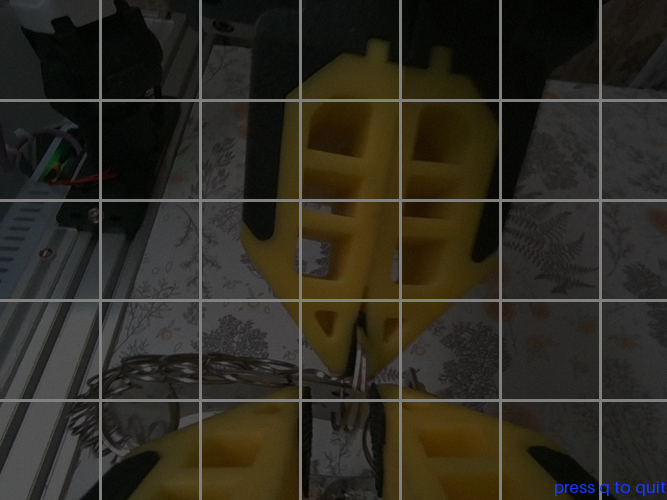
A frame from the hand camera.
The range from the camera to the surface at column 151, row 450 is 0.06 m.
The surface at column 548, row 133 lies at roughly 0.53 m from the camera.
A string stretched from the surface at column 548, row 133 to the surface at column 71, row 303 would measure 0.57 m.
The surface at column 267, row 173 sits 0.07 m from the camera.
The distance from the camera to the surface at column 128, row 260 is 0.36 m.
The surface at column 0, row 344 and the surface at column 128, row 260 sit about 0.11 m from each other.
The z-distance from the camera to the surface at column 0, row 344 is 0.30 m.
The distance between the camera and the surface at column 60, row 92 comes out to 0.32 m.
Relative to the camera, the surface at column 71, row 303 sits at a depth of 0.33 m.
